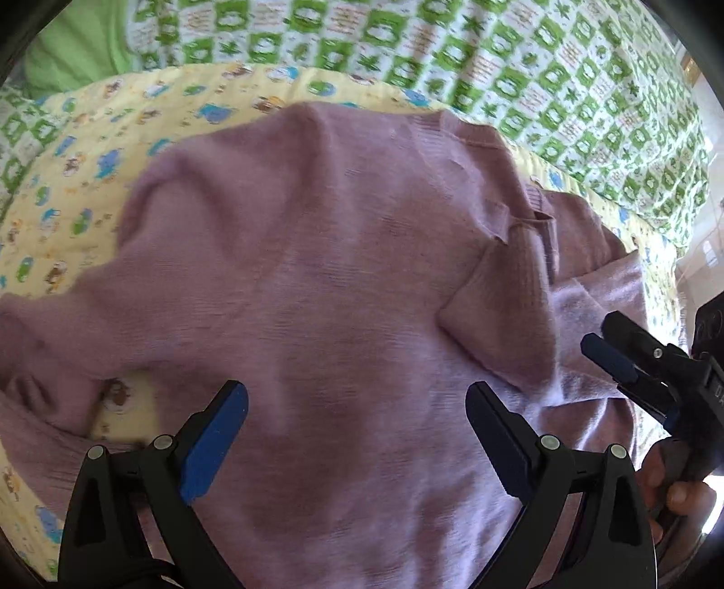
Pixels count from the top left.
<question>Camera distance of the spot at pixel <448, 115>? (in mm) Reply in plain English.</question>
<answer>Seen from the camera, the spot at pixel <448, 115> lies at a depth of 228 millimetres.</answer>
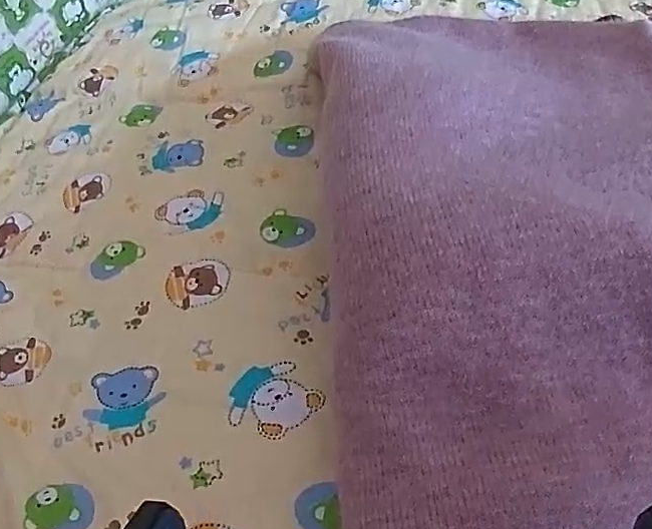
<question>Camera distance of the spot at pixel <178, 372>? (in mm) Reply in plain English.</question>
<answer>Seen from the camera, the spot at pixel <178, 372> lies at a depth of 267 millimetres.</answer>
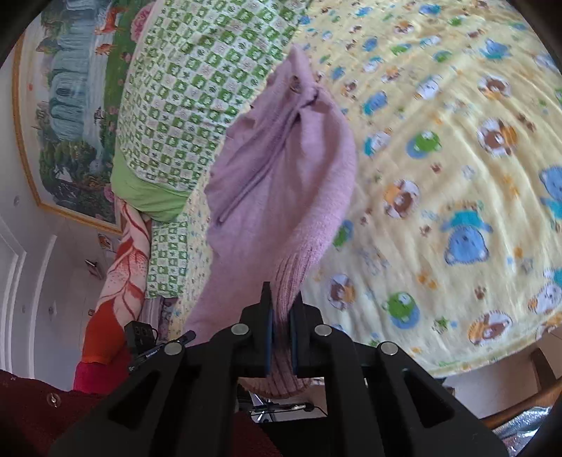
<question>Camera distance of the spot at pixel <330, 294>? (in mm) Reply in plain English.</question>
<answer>Seen from the camera, the spot at pixel <330, 294> lies at a depth of 182 millimetres.</answer>
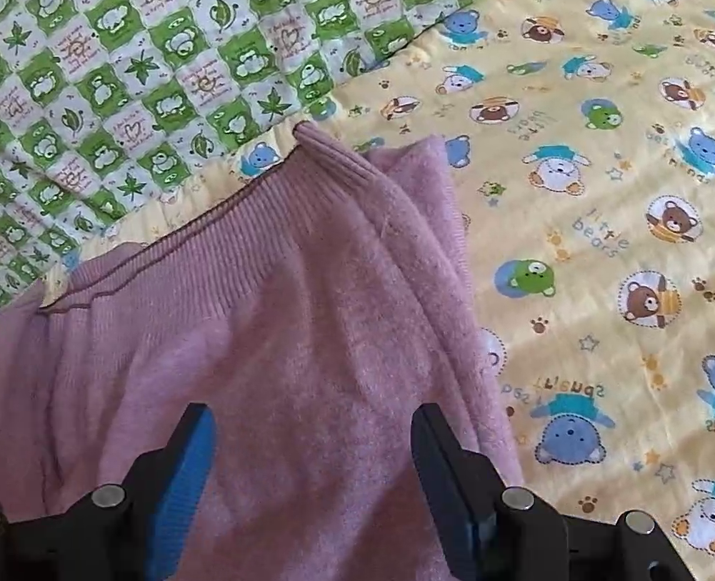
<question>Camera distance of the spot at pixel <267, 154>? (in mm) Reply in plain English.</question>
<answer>Seen from the camera, the spot at pixel <267, 154> lies at a depth of 341 millimetres.</answer>
